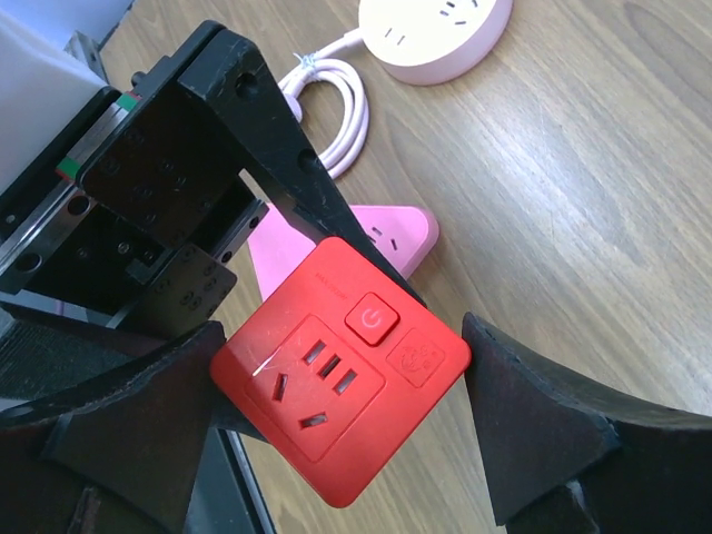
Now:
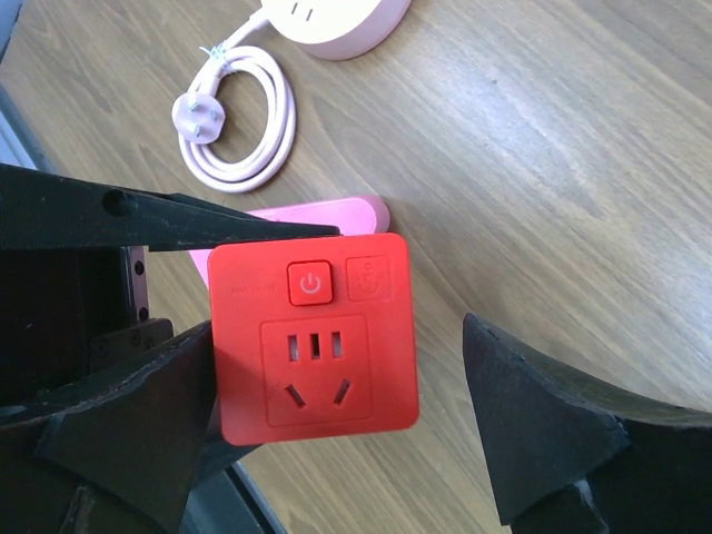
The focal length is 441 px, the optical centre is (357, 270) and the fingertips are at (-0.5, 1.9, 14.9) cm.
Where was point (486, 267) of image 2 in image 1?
[523, 295]
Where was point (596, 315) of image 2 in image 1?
[625, 358]
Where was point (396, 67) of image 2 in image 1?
[470, 99]
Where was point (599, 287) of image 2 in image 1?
[631, 332]
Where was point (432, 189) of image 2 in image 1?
[483, 214]
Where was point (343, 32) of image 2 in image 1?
[427, 61]
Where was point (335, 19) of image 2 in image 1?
[423, 47]
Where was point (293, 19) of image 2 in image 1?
[385, 41]
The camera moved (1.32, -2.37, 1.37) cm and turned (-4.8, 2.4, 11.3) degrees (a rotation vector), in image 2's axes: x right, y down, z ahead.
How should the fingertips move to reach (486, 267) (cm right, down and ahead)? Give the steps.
Match in image 1: (523, 295)
Lens distortion: small
With the camera's turn undone = (523, 295) rotated by (4.8, -2.4, -11.3) degrees = (501, 227)
Parallax in y = 227 - 267 = -40 px
Pixels from centre = 227 - 270 = -43 px
Depth = (focal length * move down - pixels from centre * move ahead) / parallax = (441 * (-2.37) - (-43) * 1.37) / (-40) = (-1045.17 - (-58.91)) / (-40) = -986.26 / (-40) = 24.7 cm
Right of the camera = (x - centre x) * depth / focal length = (486 - 357) * 24.7 / 441 = 7.2 cm
Down from the camera = (y - centre y) * depth / focal length = (267 - 270) * 24.7 / 441 = -0.2 cm
Offset = (right, down, depth) - fingertips = (7.2, -0.2, 24.7) - (-0.5, 1.9, 14.9) = (7.7, -2.1, 9.8) cm
Is that point where the fingertips would close? no
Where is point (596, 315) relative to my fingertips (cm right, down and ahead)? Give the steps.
Match in image 1: (625, 358)
Lens distortion: small
With the camera's turn undone = (625, 358) rotated by (4.8, -2.4, -11.3) degrees = (606, 268)
Parallax in y = 268 - 315 = -47 px
Pixels from centre = 268 - 270 = -2 px
Depth = (focal length * move down - pixels from centre * move ahead) / parallax = (441 * (-2.37) - (-2) * 1.37) / (-47) = (-1045.17 - (-2.74)) / (-47) = -1042.43 / (-47) = 22.2 cm
Right of the camera = (x - centre x) * depth / focal length = (596 - 357) * 22.2 / 441 = 12.0 cm
Down from the camera = (y - centre y) * depth / focal length = (315 - 270) * 22.2 / 441 = 2.3 cm
Offset = (right, down, depth) - fingertips = (12.0, 2.3, 22.2) - (-0.5, 1.9, 14.9) = (12.5, 0.4, 7.3) cm
Is that point where the fingertips would close? no
